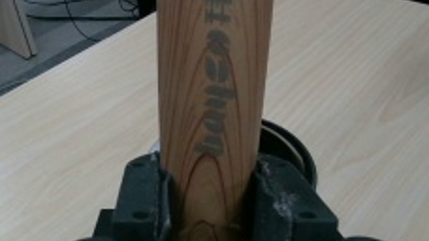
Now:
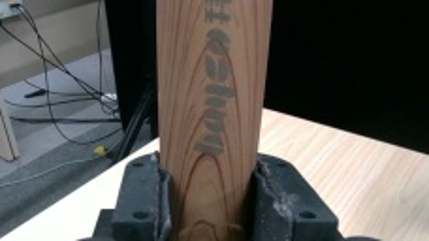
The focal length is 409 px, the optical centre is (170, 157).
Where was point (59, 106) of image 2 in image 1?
[76, 4]
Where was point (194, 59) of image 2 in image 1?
moved
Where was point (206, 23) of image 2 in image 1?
moved
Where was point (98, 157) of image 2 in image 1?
hidden
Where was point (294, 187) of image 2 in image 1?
on the gripper
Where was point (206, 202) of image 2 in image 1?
moved
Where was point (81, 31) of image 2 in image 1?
out of view
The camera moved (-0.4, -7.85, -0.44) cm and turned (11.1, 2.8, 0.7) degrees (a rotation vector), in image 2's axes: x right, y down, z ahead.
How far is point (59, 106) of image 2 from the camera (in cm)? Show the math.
In image 1: (76, 4)
Lens distortion: small
Without the rotation = (76, 4) rotated by (-11.1, -2.8, -0.7) degrees = (59, 89)
Disparity in y = 89 − 106 = -17 px
Pixels from centre = 89 − 157 = -68 px
Depth = (focal length × move down − pixels from centre × move ahead) ÷ disparity = (409 × (-7.85) − (-68) × (-0.44)) ÷ (-17) = (-3210.65 − 29.92) ÷ (-17) = -3240.57 ÷ (-17) = 190.6 cm
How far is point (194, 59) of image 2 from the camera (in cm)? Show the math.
In image 1: it moved, so can't triangulate
Depth ≈ 8.6 cm
